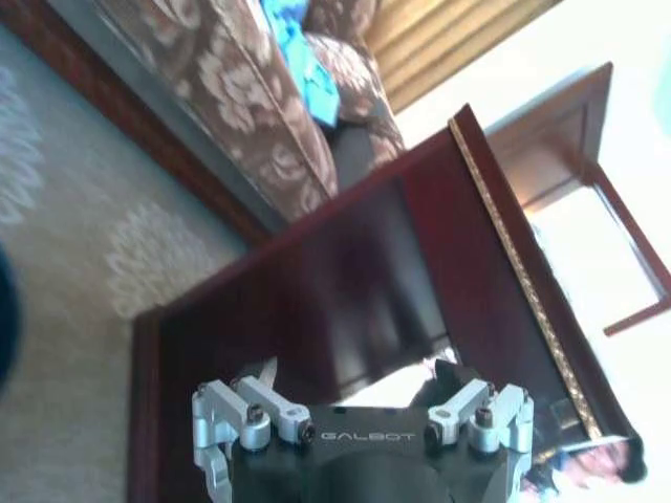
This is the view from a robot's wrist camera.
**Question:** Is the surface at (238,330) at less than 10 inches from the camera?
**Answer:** No

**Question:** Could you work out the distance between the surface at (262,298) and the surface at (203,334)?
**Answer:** Roughly 5.7 inches

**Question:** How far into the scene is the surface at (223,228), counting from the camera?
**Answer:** Roughly 51.4 inches

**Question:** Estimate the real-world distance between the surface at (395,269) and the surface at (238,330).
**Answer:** Roughly 13.2 inches

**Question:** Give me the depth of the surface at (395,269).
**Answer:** Roughly 25.0 inches

